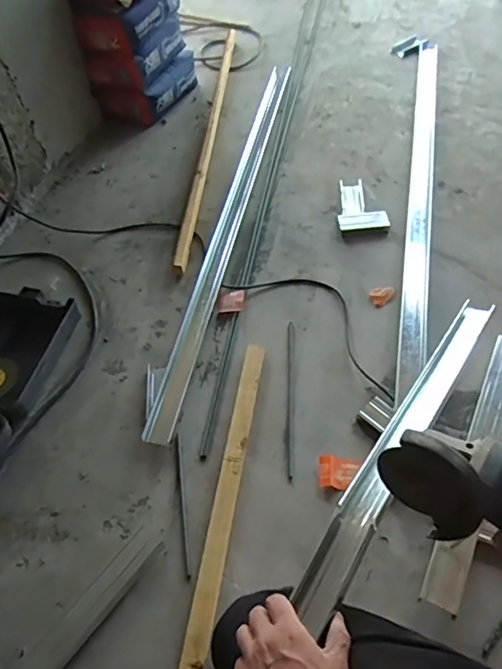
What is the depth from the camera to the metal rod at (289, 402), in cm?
92.8
